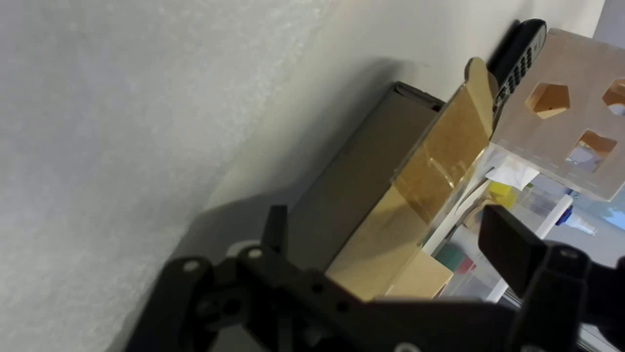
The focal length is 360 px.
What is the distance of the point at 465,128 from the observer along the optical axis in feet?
0.540

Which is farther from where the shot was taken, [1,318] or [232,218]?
[232,218]

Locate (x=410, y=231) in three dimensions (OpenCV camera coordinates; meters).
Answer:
(0.046, 0.025, 0.170)

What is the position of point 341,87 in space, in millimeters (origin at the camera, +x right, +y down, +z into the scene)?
(13, -43, 172)

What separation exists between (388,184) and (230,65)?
0.081 meters

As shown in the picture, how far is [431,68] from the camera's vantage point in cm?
23.3

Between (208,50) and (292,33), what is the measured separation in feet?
0.107

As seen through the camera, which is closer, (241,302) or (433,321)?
(433,321)

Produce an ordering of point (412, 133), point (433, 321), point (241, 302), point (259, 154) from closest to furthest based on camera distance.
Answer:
point (433, 321), point (241, 302), point (259, 154), point (412, 133)

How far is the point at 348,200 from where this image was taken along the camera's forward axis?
0.562 ft

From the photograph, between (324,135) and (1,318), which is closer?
(1,318)

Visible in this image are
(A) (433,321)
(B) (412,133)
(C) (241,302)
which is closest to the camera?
(A) (433,321)

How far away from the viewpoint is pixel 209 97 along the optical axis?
0.370 ft

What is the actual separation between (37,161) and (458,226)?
66.5 cm

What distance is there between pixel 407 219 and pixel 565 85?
346mm

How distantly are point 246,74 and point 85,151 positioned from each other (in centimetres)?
5.3

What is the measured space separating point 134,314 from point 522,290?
0.479 feet

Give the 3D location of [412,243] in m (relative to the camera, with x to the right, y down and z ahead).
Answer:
(0.048, 0.032, 0.175)

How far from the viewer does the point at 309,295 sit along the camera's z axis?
0.292 feet

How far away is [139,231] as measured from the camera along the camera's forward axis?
4.71 inches

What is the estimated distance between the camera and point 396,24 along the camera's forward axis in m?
0.178

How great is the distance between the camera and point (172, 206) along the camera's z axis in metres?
0.124

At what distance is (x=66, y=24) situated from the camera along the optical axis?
0.079 metres
